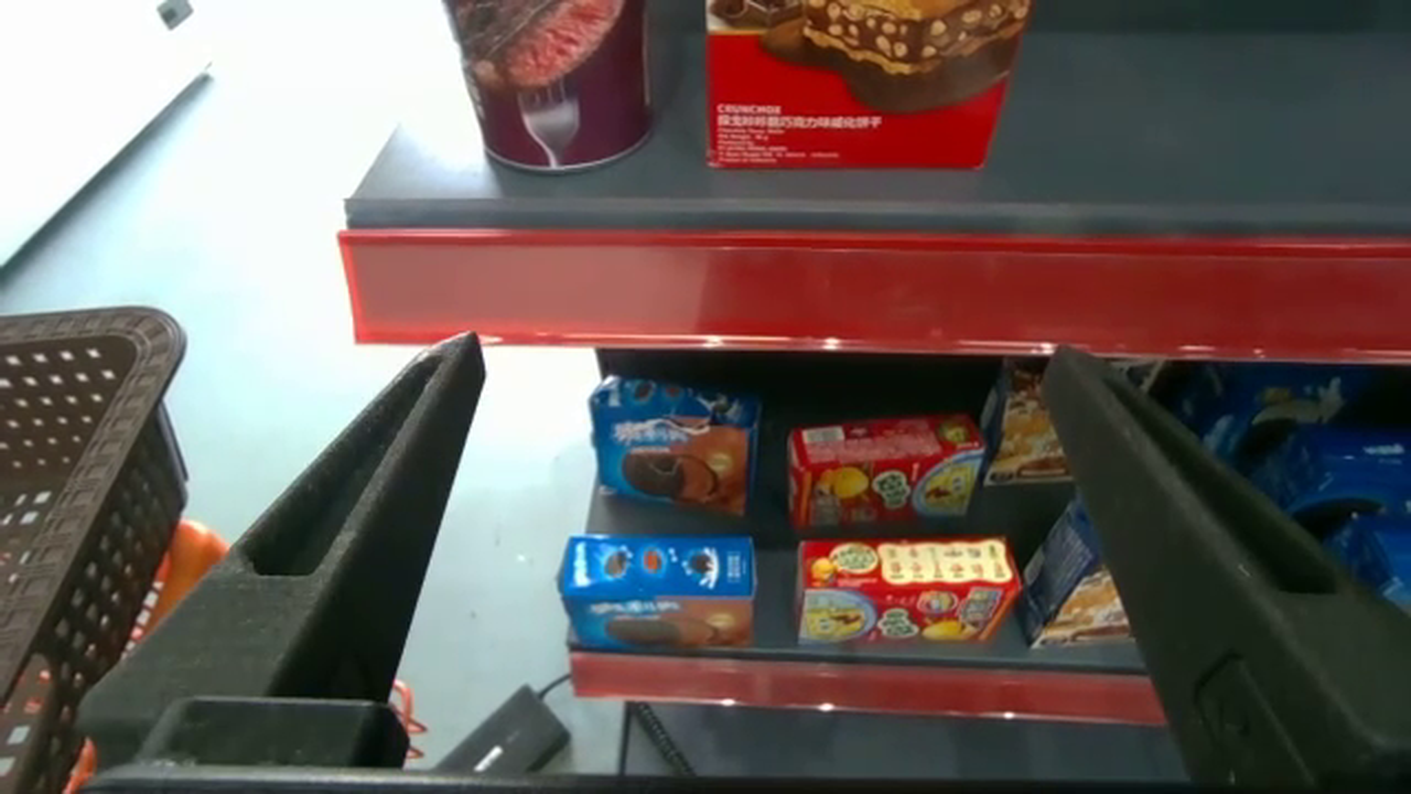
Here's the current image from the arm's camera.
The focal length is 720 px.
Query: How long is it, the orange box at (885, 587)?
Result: 0.150 m
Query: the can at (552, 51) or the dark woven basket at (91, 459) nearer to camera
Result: the can
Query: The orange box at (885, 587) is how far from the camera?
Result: 0.496 m
